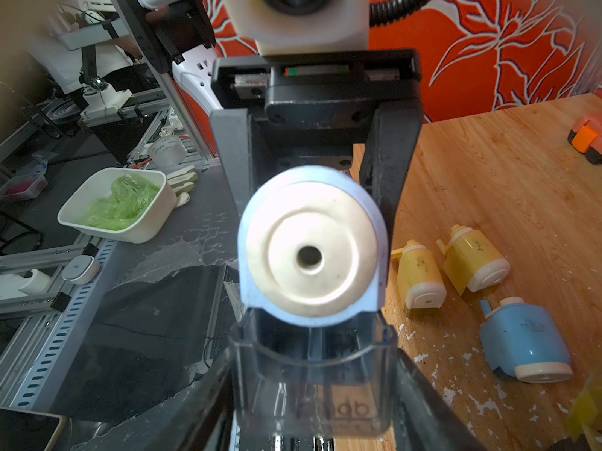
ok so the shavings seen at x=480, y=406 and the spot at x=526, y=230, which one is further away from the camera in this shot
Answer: The spot at x=526, y=230, I'd say.
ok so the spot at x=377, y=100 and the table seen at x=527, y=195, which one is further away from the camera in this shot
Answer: The table seen at x=527, y=195, I'd say.
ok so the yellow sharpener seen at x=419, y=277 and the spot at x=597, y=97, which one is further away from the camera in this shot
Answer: The spot at x=597, y=97, I'd say.
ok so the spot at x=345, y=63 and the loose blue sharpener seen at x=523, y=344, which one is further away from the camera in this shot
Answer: The loose blue sharpener seen at x=523, y=344, I'd say.
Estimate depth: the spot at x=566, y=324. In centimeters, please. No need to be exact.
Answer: 32cm, roughly.
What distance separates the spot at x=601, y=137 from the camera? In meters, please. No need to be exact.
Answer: The spot at x=601, y=137 sits about 0.44m away.
